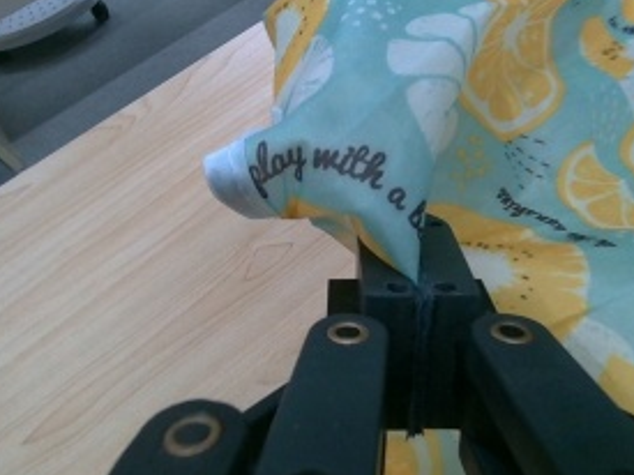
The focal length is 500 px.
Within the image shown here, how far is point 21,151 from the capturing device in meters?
1.326

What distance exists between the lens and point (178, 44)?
4.679ft

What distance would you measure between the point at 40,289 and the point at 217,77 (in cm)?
18.3

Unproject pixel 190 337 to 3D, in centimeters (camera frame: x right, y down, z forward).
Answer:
(-6.3, 5.0, 25.5)

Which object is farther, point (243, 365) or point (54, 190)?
point (54, 190)

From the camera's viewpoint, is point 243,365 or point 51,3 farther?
point 51,3

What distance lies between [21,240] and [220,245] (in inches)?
5.28

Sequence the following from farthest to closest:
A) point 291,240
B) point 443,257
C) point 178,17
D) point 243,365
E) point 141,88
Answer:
point 178,17, point 141,88, point 291,240, point 243,365, point 443,257

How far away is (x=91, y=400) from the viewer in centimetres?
24.9

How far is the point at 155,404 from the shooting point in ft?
0.786

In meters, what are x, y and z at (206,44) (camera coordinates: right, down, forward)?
(-0.307, -0.538, 1.399)

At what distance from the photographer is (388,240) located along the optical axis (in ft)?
0.289

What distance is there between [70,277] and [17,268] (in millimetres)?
40

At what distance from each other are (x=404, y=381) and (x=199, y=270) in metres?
0.208

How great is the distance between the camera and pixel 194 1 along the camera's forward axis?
5.035ft

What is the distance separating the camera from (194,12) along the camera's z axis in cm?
150.3

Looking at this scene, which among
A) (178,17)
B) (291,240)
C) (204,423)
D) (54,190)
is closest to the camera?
(204,423)

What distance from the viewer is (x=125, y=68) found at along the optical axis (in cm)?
142.2

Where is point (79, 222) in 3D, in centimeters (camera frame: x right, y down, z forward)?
(-14.5, -0.9, 31.6)

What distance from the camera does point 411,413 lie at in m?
0.083

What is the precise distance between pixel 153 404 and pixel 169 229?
0.101 m

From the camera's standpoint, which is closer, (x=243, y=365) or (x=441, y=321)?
(x=441, y=321)

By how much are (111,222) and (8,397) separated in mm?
106
